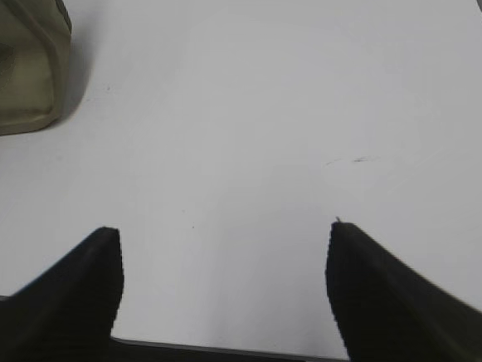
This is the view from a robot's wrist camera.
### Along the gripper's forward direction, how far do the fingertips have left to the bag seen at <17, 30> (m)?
0.252 m

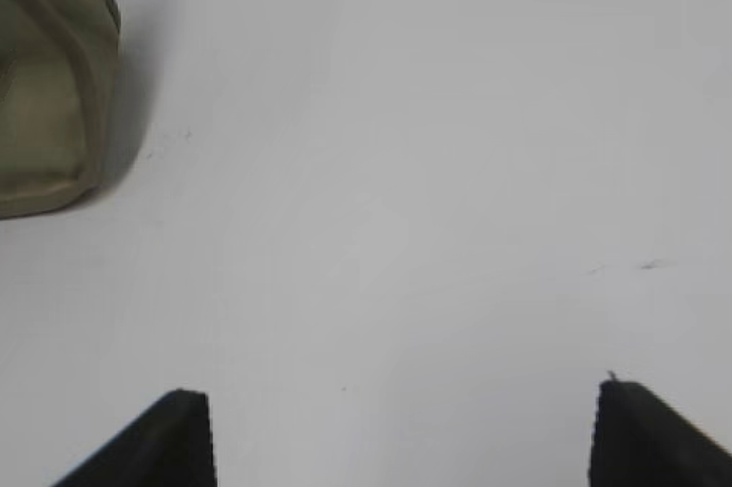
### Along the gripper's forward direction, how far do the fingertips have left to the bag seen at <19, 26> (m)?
0.253 m

